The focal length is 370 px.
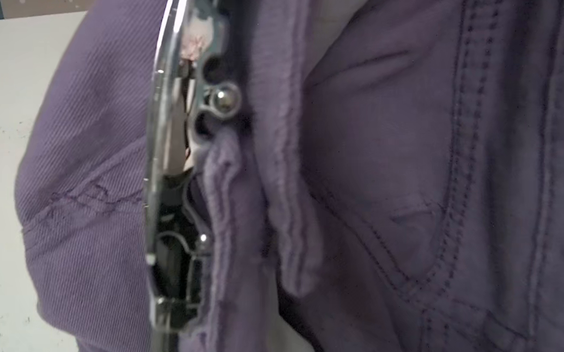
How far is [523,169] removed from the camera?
0.110 m

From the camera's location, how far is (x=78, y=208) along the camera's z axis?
10.1 centimetres

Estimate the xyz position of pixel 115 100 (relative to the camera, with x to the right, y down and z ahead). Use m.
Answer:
(-0.048, -0.020, 0.098)

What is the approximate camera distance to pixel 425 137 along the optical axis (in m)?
0.121

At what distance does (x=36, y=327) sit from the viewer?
216 mm

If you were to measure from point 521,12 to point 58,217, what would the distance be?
0.133 metres

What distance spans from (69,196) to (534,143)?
0.407 ft

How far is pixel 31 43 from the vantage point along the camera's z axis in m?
0.357

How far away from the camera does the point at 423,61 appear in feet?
0.377

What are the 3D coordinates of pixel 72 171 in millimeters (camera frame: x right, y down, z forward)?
(-63, -1, 99)

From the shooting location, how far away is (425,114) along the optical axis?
0.119 meters

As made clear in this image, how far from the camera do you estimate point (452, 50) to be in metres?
0.114

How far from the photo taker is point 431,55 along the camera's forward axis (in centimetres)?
11.4

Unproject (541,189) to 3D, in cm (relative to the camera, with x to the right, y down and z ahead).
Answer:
(5.9, 0.3, 10.7)
